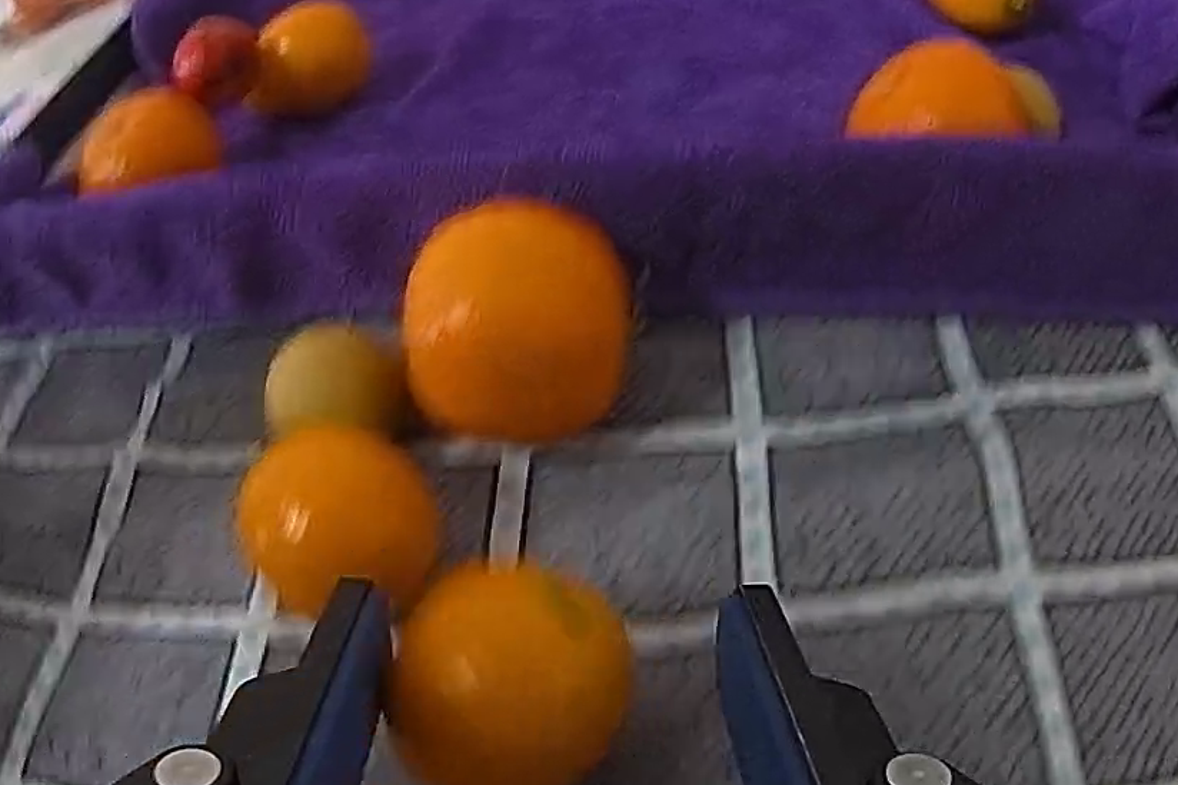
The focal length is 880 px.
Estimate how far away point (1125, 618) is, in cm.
11.4
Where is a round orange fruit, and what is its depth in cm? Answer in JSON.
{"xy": [512, 685], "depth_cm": 9.8}
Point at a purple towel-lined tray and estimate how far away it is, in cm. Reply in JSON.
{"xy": [684, 268], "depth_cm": 16.4}
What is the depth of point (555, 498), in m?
0.150
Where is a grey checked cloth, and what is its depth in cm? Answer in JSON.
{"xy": [1041, 468], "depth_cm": 13.5}
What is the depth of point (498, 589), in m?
0.106
